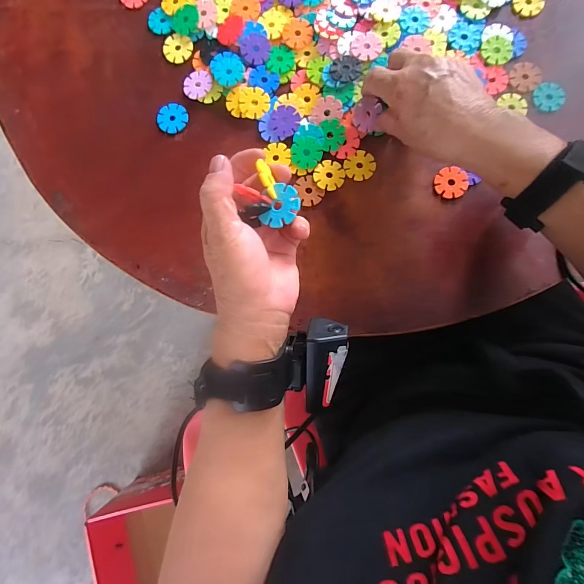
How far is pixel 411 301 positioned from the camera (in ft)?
1.05

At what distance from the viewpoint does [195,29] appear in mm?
358

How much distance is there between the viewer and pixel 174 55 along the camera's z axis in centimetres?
36.2

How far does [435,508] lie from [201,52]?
46.1 centimetres

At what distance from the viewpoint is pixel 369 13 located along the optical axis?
34.7 centimetres

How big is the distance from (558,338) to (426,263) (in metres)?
0.16

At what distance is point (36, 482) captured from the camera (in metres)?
0.84

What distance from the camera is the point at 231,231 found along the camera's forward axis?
21.5 centimetres

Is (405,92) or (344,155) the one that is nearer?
(405,92)

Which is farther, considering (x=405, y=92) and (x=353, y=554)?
(x=405, y=92)

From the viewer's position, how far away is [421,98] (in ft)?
0.85

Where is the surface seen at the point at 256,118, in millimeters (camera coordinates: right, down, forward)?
(-37, -181, 348)

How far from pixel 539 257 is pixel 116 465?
0.97 m

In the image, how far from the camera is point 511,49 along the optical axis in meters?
0.34

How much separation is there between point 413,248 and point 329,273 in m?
0.09

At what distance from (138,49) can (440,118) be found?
32.9 cm

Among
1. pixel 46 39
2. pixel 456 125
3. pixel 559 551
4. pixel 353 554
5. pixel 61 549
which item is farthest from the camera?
pixel 61 549

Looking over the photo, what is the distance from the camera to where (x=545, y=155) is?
0.23 metres

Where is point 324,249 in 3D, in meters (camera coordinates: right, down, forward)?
(0.032, -0.042, 0.333)

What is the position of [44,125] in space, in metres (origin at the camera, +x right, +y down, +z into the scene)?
(-0.268, -0.180, 0.363)

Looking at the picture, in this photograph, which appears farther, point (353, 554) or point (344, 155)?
point (344, 155)

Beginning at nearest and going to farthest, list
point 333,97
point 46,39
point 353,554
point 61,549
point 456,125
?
point 353,554
point 456,125
point 333,97
point 46,39
point 61,549

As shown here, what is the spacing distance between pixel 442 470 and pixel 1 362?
1.07 meters
